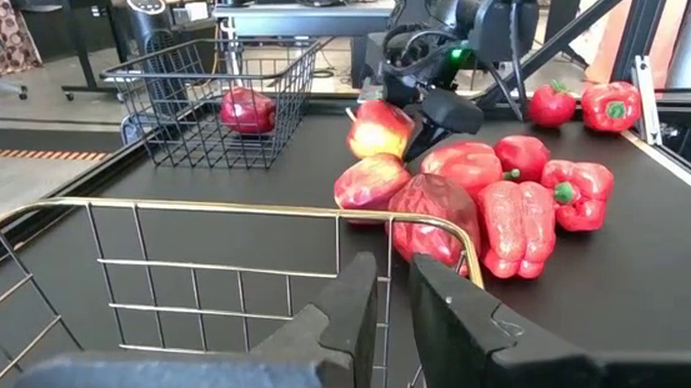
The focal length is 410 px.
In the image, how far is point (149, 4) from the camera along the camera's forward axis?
1409 mm

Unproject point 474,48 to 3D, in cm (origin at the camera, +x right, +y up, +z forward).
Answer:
(11.9, 13.5, 37.1)

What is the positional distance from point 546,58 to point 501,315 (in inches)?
29.10

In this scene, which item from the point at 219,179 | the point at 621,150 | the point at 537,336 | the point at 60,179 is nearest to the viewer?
the point at 537,336

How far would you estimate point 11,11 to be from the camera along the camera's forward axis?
13.071ft

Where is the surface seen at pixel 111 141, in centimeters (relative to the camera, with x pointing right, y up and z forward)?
(-161.3, 36.3, 282.8)

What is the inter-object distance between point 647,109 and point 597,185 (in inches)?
14.52

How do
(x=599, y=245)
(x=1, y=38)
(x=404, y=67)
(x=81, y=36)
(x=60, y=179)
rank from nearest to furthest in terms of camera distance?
(x=599, y=245), (x=404, y=67), (x=60, y=179), (x=81, y=36), (x=1, y=38)

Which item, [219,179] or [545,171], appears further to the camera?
[219,179]

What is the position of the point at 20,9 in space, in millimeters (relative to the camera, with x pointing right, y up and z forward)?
(-3121, 1778, 3961)

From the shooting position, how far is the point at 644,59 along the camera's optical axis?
0.640m

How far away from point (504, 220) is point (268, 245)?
207 millimetres

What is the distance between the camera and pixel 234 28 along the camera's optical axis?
106.7 centimetres

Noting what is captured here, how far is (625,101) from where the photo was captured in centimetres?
61.0

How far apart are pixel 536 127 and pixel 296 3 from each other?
0.737 meters

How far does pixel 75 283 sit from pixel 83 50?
3.987m

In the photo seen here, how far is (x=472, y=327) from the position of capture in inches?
2.54

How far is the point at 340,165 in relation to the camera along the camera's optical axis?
0.524 meters

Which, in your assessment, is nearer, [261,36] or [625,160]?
[625,160]

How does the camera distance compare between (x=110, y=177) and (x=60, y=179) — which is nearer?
(x=110, y=177)

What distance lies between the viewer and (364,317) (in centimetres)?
6.9

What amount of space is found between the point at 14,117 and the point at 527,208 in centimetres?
421.0

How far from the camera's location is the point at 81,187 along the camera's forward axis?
1.533 feet
